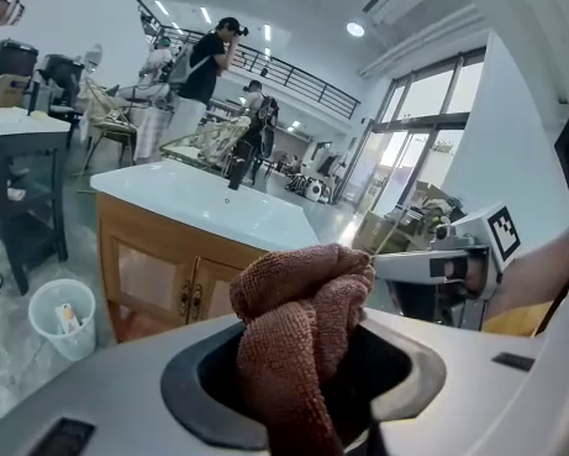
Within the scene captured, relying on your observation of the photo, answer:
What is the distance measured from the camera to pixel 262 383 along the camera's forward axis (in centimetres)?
6.5

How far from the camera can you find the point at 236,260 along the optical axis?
0.42m

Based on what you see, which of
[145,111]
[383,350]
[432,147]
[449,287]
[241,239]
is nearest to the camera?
[383,350]

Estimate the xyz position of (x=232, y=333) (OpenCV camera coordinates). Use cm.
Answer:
(-2.4, 4.9, 8.0)

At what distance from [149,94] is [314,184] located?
3.30m

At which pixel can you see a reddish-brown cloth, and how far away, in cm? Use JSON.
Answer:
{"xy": [301, 329], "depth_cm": 7.1}

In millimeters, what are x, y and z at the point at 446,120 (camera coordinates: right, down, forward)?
(2906, -1943, 2380)

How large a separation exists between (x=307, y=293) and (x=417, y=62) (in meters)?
6.09

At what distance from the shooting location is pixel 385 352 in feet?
0.20

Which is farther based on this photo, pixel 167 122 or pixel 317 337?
pixel 167 122

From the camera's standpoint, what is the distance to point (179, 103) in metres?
1.27

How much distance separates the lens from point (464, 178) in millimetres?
1721

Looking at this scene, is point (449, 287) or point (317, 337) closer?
point (317, 337)

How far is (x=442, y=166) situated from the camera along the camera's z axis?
2.44 m

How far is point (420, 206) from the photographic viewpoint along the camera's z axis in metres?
1.90

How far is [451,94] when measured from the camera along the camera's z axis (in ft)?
7.68

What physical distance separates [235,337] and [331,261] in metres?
0.06

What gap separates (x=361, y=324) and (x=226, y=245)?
1.201 ft
